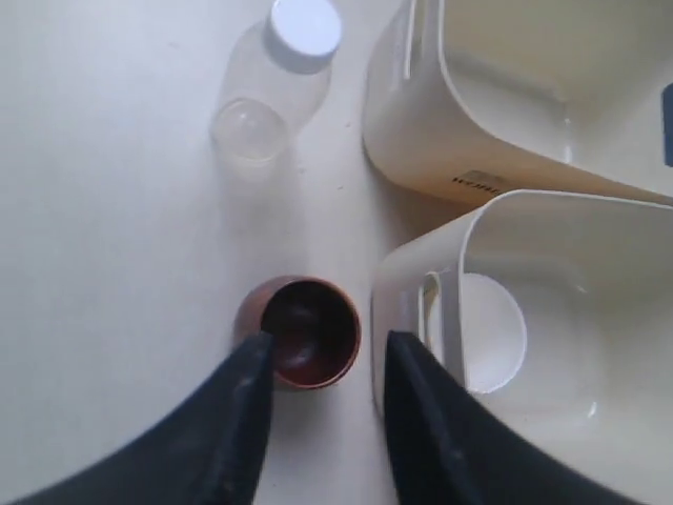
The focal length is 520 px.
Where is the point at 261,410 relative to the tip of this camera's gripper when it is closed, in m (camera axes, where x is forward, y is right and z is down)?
(-0.022, -0.013, 0.002)

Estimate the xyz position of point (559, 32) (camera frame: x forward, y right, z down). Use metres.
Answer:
(0.461, 0.198, -0.174)

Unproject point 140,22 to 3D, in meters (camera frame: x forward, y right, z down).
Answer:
(0.391, -0.145, -0.155)

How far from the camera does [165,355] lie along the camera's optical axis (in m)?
0.347

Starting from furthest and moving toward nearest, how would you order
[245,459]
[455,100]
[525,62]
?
[525,62] > [455,100] > [245,459]

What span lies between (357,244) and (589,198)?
169 millimetres

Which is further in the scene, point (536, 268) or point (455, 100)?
point (536, 268)

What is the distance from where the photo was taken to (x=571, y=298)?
46.9 centimetres

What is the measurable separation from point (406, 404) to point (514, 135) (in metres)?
0.452

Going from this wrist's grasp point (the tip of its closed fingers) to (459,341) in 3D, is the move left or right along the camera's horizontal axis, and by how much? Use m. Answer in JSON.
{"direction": "right", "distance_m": 0.067}

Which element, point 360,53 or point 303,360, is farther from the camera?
point 360,53

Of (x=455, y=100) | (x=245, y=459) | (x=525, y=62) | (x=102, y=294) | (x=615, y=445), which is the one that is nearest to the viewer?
(x=245, y=459)

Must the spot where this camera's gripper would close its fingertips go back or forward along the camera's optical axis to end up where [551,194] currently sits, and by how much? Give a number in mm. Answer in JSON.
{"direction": "forward", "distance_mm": 187}

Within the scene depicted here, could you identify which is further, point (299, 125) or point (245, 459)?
point (299, 125)

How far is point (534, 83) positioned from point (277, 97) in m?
0.330

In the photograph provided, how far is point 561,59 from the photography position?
0.495 meters

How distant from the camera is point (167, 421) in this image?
7.9 centimetres

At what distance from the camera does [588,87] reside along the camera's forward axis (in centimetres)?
51.0

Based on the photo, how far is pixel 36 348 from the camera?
0.323 metres

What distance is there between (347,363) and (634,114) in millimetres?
356

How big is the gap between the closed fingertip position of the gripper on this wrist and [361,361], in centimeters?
28.0

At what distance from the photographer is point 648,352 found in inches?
17.03

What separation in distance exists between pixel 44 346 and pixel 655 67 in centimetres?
51.7

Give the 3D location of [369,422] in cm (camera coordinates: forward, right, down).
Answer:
(38.4, 2.6, 14.2)

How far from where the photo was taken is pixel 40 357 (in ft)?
1.060

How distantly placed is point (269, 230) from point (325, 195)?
5.5 cm

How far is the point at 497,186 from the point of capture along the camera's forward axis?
1.252ft
